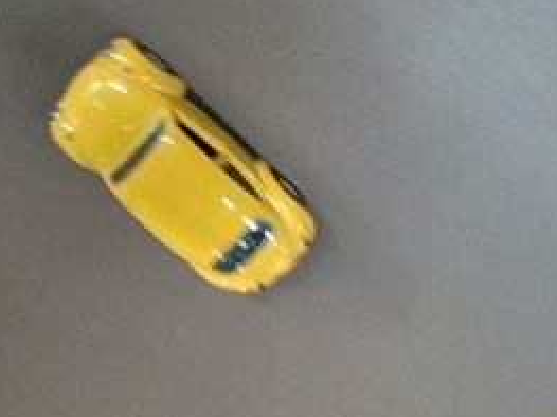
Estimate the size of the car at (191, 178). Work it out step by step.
Real span: about 10.2 cm
Edge pixels: (78, 71), (288, 271)
Span in the image = sqrt((288 - 78)^2 + (271 - 71)^2) = 290 px
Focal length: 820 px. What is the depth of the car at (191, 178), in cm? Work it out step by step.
Depth = focal length * real span / span in the image = 820 * 10.2 / 290 = 28.8 cm
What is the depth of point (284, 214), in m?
0.291
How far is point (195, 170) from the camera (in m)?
0.285
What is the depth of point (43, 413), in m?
0.340
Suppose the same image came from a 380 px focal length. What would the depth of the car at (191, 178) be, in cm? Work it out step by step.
Depth = focal length * real span / span in the image = 380 * 10.2 / 290 = 13.4 cm
